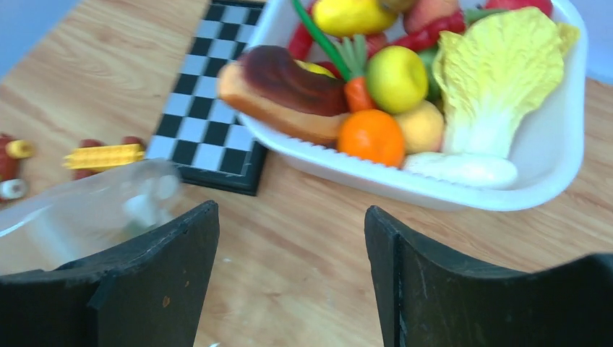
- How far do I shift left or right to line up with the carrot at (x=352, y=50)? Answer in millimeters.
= 65 to the right
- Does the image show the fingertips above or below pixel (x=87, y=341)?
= above
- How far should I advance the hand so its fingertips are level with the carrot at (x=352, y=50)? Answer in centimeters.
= 27.8
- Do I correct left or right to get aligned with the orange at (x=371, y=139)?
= right
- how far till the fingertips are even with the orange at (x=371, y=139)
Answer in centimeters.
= 16.0
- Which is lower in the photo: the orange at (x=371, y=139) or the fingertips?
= the fingertips
